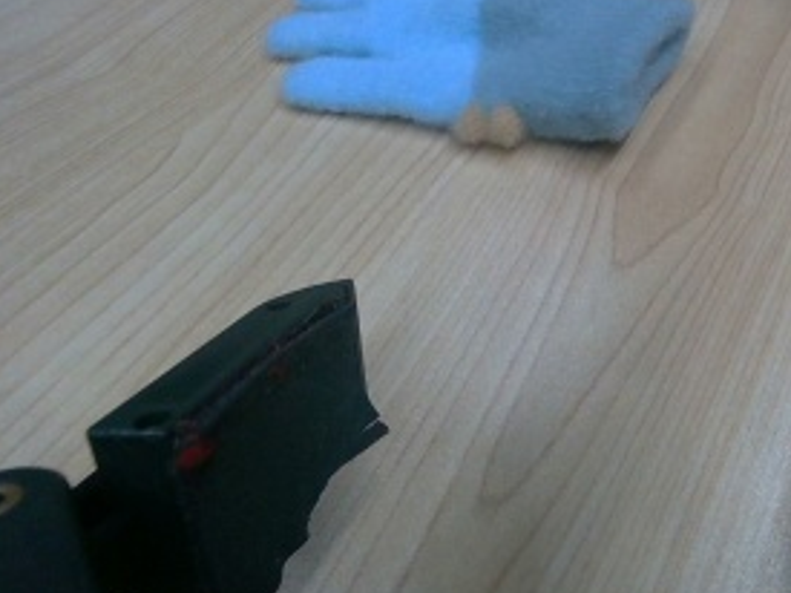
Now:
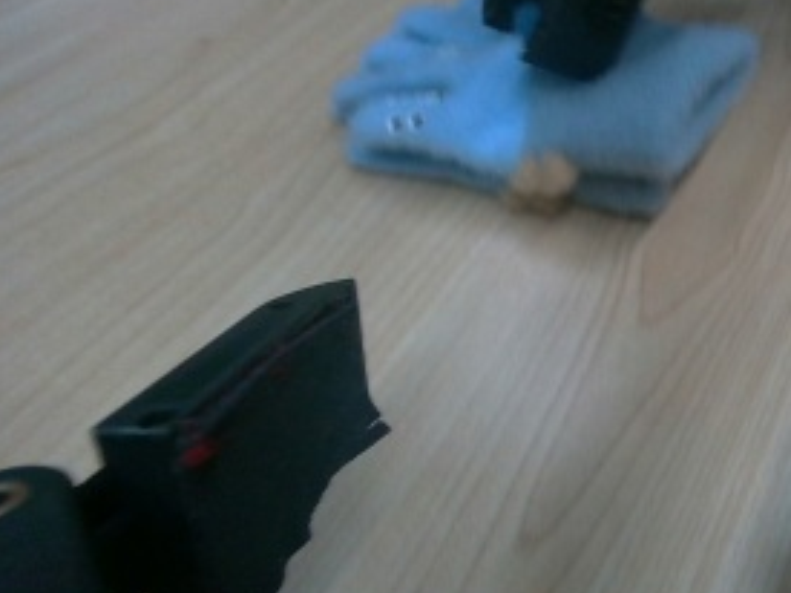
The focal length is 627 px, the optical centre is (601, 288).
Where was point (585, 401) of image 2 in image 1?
[552, 351]
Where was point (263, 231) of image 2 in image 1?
[195, 174]
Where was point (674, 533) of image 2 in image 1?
[651, 491]
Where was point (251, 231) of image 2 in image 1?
[182, 174]
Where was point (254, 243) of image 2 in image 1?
[185, 186]
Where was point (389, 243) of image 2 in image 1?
[336, 185]
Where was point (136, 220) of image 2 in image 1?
[49, 162]
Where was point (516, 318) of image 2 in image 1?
[476, 263]
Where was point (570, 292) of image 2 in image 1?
[537, 234]
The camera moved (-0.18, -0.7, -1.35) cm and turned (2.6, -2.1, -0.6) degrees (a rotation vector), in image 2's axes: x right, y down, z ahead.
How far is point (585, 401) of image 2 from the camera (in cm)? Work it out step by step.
Match in image 1: (552, 351)
Lens distortion: small
With the camera's turn undone = (552, 351) rotated by (-2.6, 2.1, 0.6) degrees = (574, 379)
Parallax in y = 379 - 401 = -22 px
Pixels from centre = 379 - 288 = 91 px
Depth = (focal length × move down - pixels from centre × move ahead) / parallax = (627 × (-0.7) - 91 × (-1.35)) / (-22) = (-438.9 - (-122.85)) / (-22) = -316.05 / (-22) = 14.4 cm
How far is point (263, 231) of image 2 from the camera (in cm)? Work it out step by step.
Match in image 1: (195, 174)
Lens distortion: small
With the camera's turn undone = (195, 174) rotated by (-2.6, 2.1, 0.6) degrees = (231, 201)
Parallax in x = 231 - 263 = -32 px
Pixels from centre = 231 - 601 = -370 px
Depth = (focal length × move right - pixels from centre × move ahead) / parallax = (627 × (-0.18) - (-370) × (-1.35)) / (-32) = (-112.86 - 499.5) / (-32) = -612.36 / (-32) = 19.1 cm
